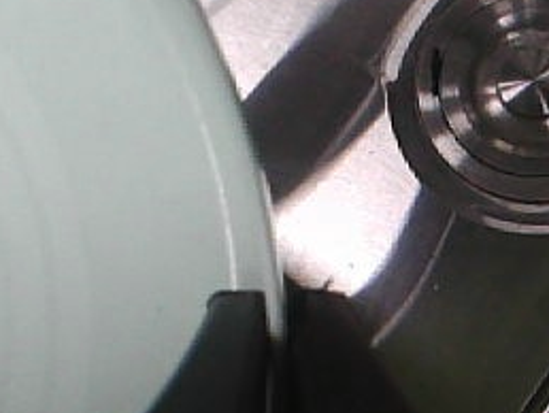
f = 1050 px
Which one is closer to the lens, the surface at (509, 288) or the surface at (230, 384), in this image?
a. the surface at (509, 288) b. the surface at (230, 384)
=> b.
Is distance camera to the surface at (7, 54) smaller than 6 centimeters?
a. No b. Yes
=> a.
Are the camera and the surface at (30, 292) more than 22 centimeters apart?
a. No b. Yes
=> a.
The surface at (230, 384) and the surface at (509, 288): distance?
a. 203 centimeters b. 115 centimeters c. 37 centimeters d. 66 centimeters
=> c.
I need to know: is the surface at (498, 58) nearer the camera than the surface at (275, 277) is?
a. No b. Yes
=> a.
Estimate the distance between the camera and the surface at (50, 335).
a. 14 centimeters b. 4 centimeters c. 8 centimeters
=> a.
